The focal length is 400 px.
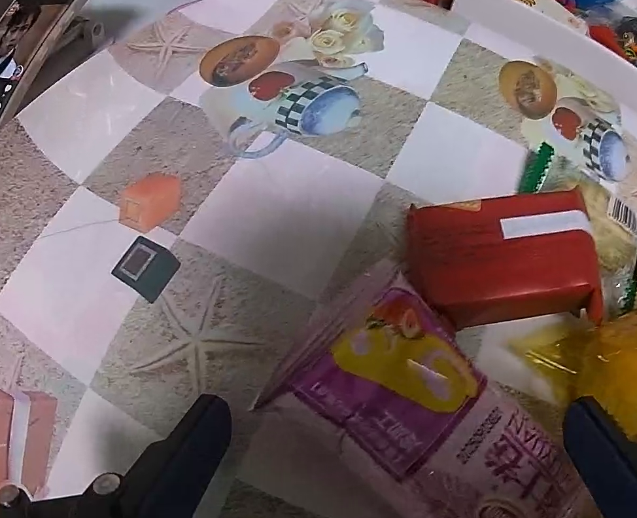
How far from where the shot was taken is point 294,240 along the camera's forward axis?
0.507 ft

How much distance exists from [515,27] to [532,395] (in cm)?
27.8

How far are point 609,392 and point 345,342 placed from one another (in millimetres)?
90

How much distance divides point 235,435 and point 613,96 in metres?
0.319

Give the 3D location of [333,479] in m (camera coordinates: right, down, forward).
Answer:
(0.003, 0.068, 0.112)

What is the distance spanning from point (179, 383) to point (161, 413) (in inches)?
0.48

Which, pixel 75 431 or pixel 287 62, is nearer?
pixel 75 431

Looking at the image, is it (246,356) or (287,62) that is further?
(287,62)

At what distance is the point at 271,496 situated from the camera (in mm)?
109

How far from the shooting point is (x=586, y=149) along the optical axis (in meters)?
0.195

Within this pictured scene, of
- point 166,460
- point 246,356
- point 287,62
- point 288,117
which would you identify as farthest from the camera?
point 287,62

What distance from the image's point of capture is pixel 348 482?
11.2 centimetres

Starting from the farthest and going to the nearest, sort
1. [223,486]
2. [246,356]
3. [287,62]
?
[287,62] → [246,356] → [223,486]

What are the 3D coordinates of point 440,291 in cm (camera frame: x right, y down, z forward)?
(3.9, 1.0, 12.4)

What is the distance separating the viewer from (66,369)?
123mm

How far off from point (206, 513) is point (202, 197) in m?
0.118

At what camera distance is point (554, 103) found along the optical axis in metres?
0.205

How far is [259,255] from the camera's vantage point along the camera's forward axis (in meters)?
0.150

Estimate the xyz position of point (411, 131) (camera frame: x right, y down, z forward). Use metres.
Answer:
(0.044, -0.064, 0.190)

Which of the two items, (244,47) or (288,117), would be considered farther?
(244,47)

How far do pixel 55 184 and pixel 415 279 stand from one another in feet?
0.539

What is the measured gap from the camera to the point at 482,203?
134 mm

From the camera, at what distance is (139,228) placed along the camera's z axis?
0.501ft
